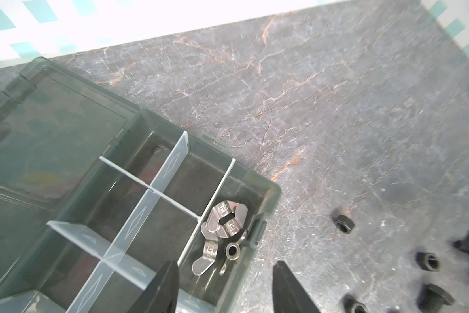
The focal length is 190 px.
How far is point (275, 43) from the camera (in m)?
0.357
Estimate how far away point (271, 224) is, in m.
0.255
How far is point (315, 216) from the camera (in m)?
0.263
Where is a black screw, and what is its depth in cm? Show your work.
Location: (436, 297)
Endpoints: (423, 312), (443, 289)
Span in pixels = √((443 - 423)² + (312 - 289)²) = 30 px
Real span ≈ 3.5 cm
Distance = focal length · real span / span in pixels = 190 · 3.5 / 30 = 22.2 cm
